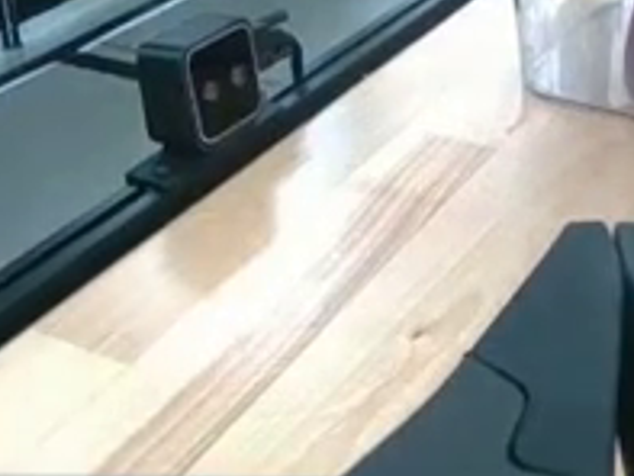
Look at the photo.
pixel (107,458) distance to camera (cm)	33
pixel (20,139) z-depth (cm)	214
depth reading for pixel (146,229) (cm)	43
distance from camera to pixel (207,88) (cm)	44
